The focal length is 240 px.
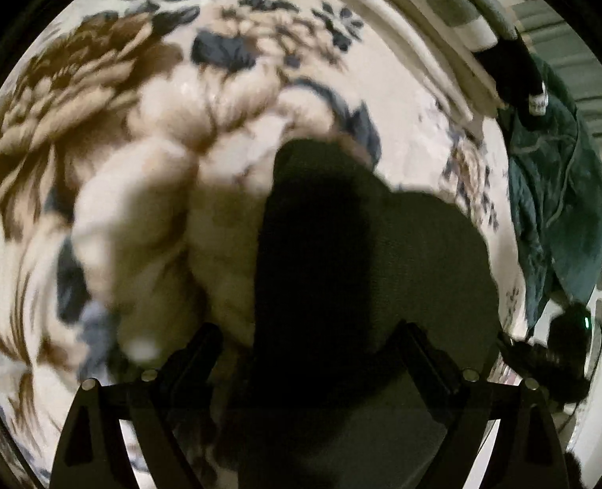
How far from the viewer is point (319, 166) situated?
0.436ft

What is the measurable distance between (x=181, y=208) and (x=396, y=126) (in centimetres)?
18.8

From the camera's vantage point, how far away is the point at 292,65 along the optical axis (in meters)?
0.13

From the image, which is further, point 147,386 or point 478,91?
point 478,91

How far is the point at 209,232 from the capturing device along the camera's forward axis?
0.11 metres

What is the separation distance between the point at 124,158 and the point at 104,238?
0.04m

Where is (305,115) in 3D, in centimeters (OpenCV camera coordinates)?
(0.3, -8.1, 13.9)

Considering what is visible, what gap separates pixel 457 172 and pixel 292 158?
23.0cm

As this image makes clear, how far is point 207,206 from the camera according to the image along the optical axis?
110 mm

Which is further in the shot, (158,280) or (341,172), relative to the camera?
(341,172)

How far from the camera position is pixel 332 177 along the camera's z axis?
13.4 cm

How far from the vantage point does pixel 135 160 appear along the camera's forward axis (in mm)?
88

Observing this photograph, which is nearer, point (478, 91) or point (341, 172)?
point (341, 172)

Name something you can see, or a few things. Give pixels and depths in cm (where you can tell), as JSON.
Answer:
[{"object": "cream floral blanket", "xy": [140, 154], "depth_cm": 8.9}, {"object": "small dark knit garment", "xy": [369, 241]}, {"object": "dark teal garment", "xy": [559, 209]}]

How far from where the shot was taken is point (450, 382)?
6.2 cm

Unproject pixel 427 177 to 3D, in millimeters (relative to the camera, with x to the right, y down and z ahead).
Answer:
(122, -66, 208)

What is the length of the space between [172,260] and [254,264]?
0.137 ft

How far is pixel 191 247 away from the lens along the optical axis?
0.11 metres
